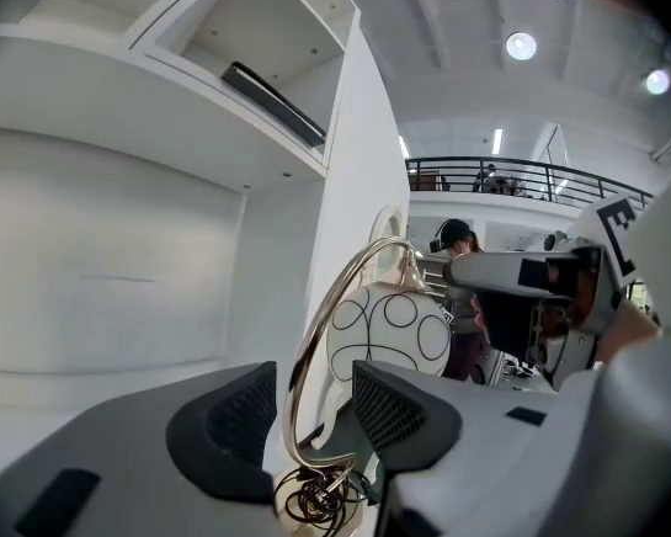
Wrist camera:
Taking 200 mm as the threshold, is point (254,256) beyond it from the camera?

Yes

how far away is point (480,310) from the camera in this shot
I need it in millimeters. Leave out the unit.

124

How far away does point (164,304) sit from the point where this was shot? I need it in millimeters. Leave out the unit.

281

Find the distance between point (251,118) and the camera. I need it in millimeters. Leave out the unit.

157

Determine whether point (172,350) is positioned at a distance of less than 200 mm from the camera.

No

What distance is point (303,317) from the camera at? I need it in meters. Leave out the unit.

0.275

